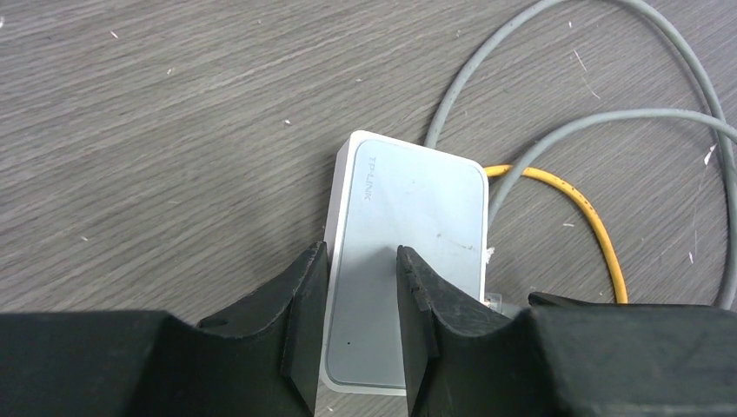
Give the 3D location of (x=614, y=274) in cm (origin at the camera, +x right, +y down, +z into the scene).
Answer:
(16.2, 4.2, 24.4)

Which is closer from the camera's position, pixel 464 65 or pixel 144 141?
pixel 144 141

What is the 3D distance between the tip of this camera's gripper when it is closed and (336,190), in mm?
29

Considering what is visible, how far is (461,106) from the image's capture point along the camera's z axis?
0.215 metres

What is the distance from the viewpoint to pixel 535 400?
1.33 inches

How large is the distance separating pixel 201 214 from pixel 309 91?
7.7 centimetres

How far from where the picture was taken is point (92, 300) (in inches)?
5.70

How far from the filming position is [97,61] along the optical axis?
0.496 feet

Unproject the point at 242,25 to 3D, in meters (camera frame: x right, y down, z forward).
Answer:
(-0.058, -0.086, 0.173)

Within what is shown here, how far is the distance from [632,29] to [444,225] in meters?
0.245

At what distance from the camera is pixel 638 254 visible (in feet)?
0.848

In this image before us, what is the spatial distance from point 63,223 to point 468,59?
0.214 m

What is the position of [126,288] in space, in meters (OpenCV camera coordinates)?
(-0.097, 0.031, 0.149)

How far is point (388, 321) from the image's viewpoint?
0.484ft

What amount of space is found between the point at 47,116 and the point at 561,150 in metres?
0.266

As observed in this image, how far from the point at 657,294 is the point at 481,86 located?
0.643ft

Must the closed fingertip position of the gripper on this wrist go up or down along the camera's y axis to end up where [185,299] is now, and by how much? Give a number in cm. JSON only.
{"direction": "down", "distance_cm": 1.9}

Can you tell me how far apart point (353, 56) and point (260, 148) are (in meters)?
0.069

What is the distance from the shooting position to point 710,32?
311 millimetres

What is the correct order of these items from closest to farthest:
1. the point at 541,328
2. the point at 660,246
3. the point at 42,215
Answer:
1. the point at 541,328
2. the point at 42,215
3. the point at 660,246

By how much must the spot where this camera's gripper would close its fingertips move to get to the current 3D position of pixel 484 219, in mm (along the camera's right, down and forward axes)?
(54, -14, 17)

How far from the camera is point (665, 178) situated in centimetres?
27.6

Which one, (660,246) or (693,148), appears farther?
(693,148)

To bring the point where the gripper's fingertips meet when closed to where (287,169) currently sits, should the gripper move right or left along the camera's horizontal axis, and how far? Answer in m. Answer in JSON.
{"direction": "left", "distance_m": 0.036}

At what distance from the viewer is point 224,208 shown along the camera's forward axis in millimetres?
165

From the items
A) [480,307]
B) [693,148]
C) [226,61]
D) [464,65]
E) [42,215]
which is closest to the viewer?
[480,307]

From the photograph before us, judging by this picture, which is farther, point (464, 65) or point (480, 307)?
point (464, 65)
